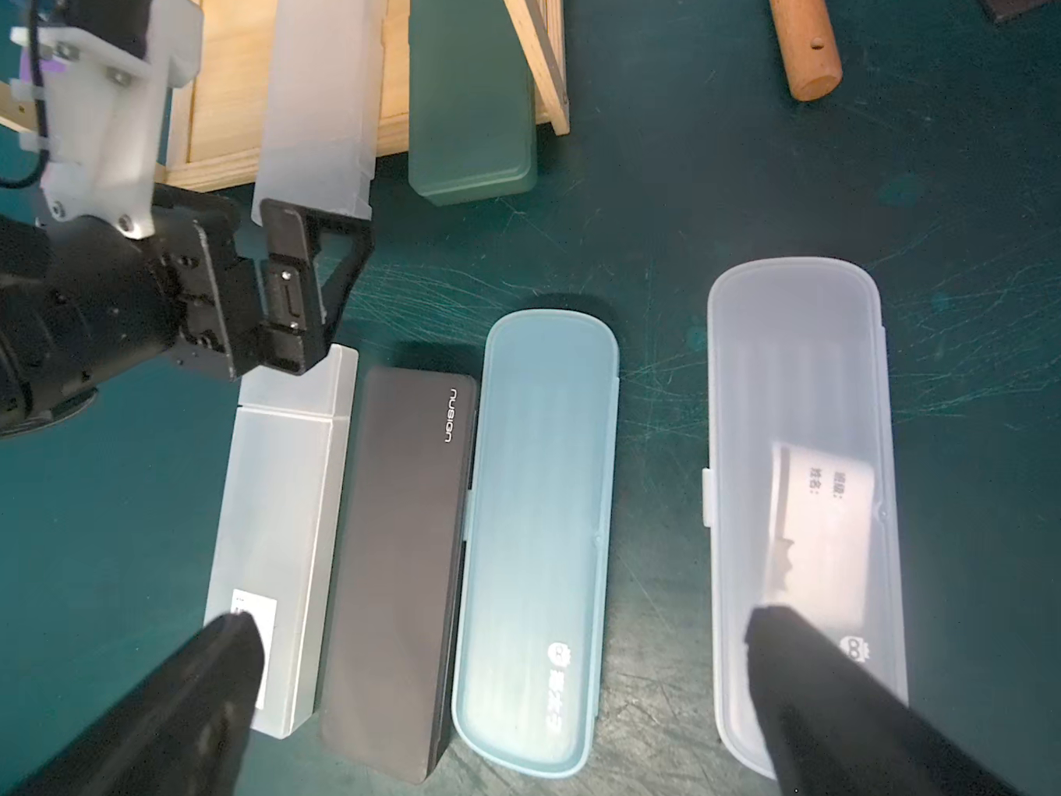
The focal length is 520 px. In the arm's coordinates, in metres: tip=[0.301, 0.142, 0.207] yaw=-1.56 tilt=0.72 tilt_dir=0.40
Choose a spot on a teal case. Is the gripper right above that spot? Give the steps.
Teal case: at (547, 417)
Going straight down, the gripper lands at: (608, 535)
Offset right in the picture ≈ -0.029 m
Offset up in the picture ≈ 0.055 m
Picture right, in the arm's axes = (cos(yaw), sin(yaw)) = (cos(-1.56), sin(-1.56)) = (0.011, -1.000)
Picture up, in the arm's axes = (-sin(yaw), cos(yaw)) = (1.000, 0.011)
Move = offset right × picture right + offset up × picture up = -0.029 × (0.011, -1.000) + 0.055 × (1.000, 0.011) = (0.055, 0.030) m
New position = tip + move = (0.301, 0.142) + (0.055, 0.030) = (0.356, 0.172) m
Distance to move = √(0.055² + 0.030²) = 0.063 m
Lined up (within 0.02 m)? 0.063 ≥ 0.02, so no
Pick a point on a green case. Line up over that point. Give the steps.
Green case: at (469, 72)
Going straight down, the gripper lands at: (608, 535)
Offset right in the picture ≈ -0.063 m
Offset up in the picture ≈ 0.231 m
Picture right, in the arm's axes = (cos(yaw), sin(yaw)) = (cos(-1.56), sin(-1.56)) = (0.011, -1.000)
Picture up, in the arm's axes = (-sin(yaw), cos(yaw)) = (1.000, 0.011)
Move = offset right × picture right + offset up × picture up = -0.063 × (0.011, -1.000) + 0.231 × (1.000, 0.011) = (0.230, 0.066) m
New position = tip + move = (0.301, 0.142) + (0.230, 0.066) = (0.531, 0.208) m
Distance to move = √(0.230² + 0.066²) = 0.239 m
Already lined up (within 0.02 m)? 0.239 ≥ 0.02, so no
